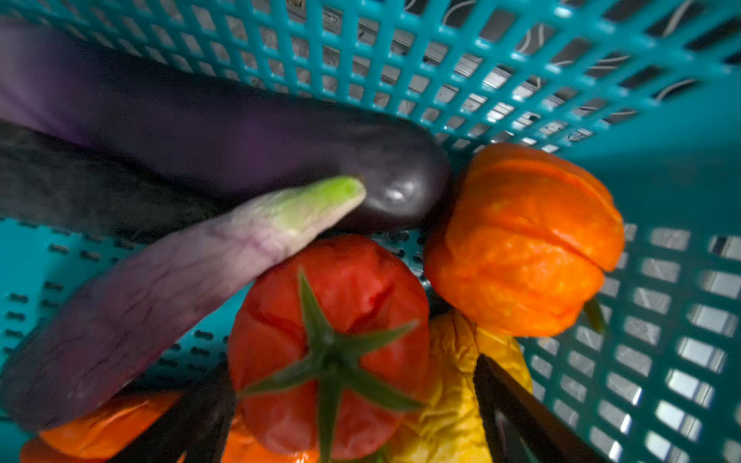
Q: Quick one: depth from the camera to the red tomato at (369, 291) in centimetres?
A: About 8.4 centimeters.
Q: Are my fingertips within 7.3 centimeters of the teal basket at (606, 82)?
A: No.
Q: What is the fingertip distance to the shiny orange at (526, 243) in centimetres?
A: About 7.1 centimeters.
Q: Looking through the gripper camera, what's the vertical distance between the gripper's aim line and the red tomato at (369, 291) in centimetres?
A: Up 3.1 centimeters.
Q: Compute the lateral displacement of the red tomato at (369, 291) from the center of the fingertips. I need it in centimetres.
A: Right 0.5 centimeters.
